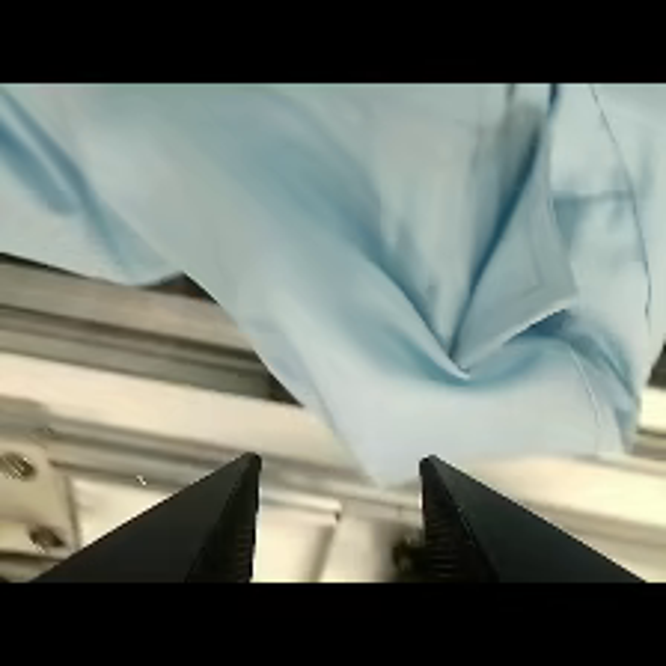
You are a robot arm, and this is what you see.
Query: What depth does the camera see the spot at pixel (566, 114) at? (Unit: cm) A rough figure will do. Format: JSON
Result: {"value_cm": 23}
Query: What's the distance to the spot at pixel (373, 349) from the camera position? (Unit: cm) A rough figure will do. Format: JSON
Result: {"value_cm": 30}
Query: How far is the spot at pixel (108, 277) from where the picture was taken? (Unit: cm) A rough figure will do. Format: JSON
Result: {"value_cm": 29}
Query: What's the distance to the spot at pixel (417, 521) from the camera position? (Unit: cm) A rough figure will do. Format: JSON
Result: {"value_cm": 39}
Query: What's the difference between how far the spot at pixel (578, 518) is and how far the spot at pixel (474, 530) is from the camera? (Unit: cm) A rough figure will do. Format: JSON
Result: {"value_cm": 26}
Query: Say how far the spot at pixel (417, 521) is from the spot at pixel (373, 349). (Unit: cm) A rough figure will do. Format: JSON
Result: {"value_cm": 14}
